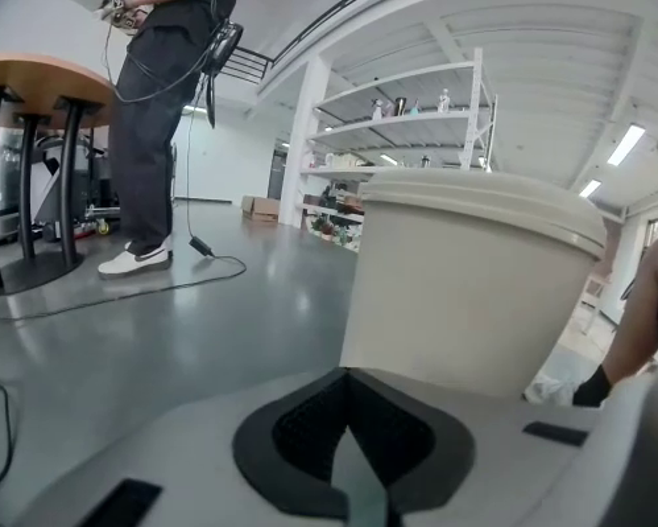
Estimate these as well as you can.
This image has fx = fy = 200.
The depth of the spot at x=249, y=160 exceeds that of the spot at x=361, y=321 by 471.7 centimeters.
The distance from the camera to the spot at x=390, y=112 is 138.3 centimeters.
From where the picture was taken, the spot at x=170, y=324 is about 47.1 centimeters away.
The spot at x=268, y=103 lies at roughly 357.0 centimeters from the camera.
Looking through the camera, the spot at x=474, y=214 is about 13.2 centimeters away.
